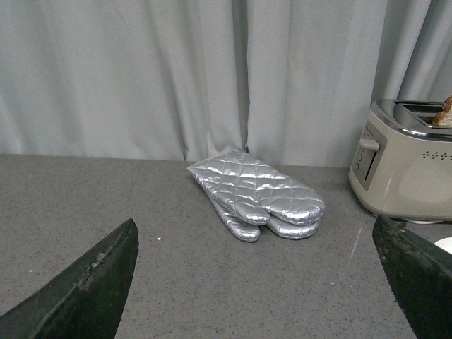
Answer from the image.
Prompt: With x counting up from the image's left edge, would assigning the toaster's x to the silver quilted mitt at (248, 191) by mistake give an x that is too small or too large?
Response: too large

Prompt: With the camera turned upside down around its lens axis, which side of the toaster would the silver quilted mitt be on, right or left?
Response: right

